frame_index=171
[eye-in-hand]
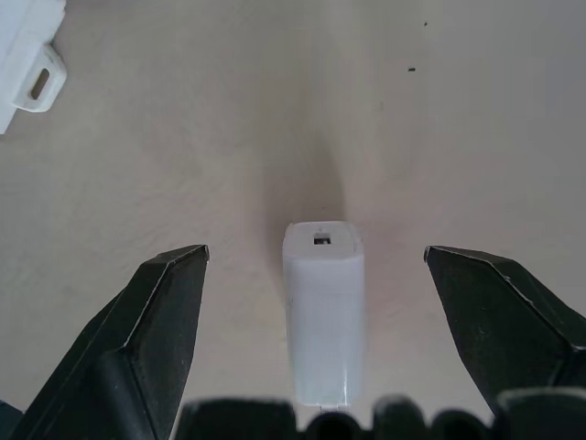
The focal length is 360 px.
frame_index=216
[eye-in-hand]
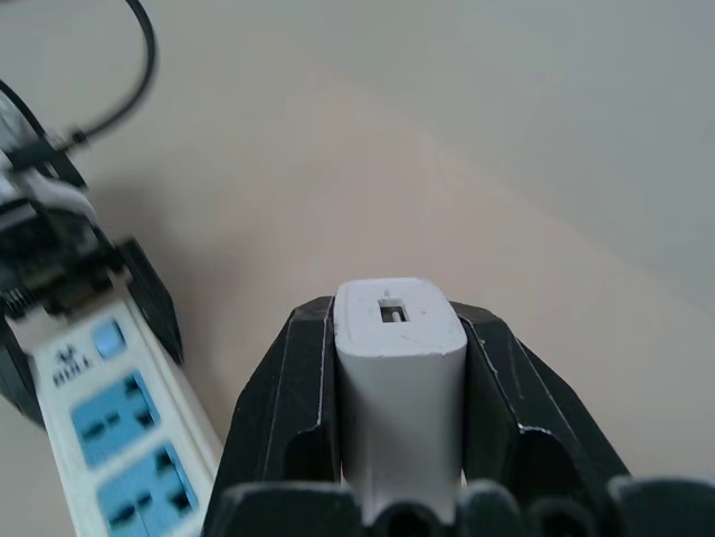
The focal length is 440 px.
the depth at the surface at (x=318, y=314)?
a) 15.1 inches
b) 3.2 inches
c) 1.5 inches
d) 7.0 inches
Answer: b)
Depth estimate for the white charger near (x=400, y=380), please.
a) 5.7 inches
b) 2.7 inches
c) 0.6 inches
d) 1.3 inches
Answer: b)
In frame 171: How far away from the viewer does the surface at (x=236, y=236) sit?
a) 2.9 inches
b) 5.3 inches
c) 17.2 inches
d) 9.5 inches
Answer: b)
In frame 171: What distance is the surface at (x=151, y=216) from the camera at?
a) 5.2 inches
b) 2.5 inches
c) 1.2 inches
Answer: a)
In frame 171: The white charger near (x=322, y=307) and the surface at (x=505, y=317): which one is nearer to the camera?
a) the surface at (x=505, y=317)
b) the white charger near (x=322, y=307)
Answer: a)
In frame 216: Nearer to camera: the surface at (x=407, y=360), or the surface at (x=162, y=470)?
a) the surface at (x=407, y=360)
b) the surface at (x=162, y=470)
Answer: a)
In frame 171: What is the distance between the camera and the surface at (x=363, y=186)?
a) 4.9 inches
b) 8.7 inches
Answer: a)
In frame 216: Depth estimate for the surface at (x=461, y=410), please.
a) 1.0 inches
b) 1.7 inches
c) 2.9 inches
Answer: c)
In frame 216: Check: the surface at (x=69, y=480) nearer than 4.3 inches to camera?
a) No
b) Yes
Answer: a)
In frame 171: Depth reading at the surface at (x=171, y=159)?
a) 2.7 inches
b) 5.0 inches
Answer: b)
